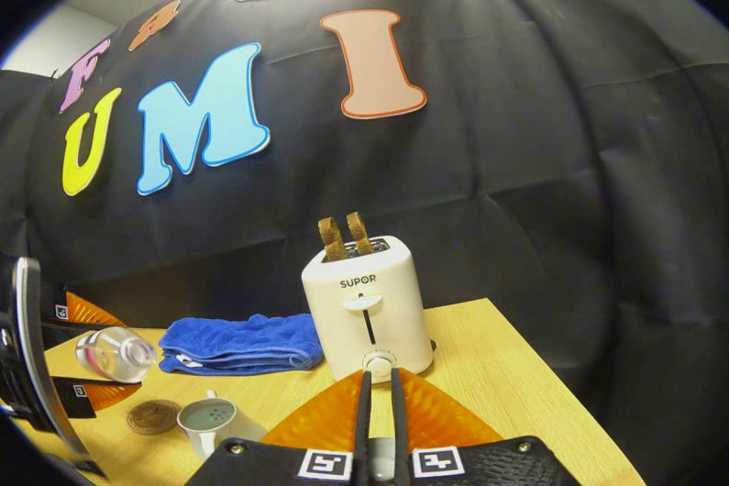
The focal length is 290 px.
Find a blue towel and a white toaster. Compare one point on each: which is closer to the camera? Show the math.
Blue towel: pixel (255, 346), depth ≈ 37.7 cm
White toaster: pixel (361, 289), depth ≈ 27.7 cm
Compare the depths: 27.7 < 37.7
Answer: white toaster
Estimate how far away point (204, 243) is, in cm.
50.3
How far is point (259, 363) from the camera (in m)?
0.360
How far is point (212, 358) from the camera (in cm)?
36.7
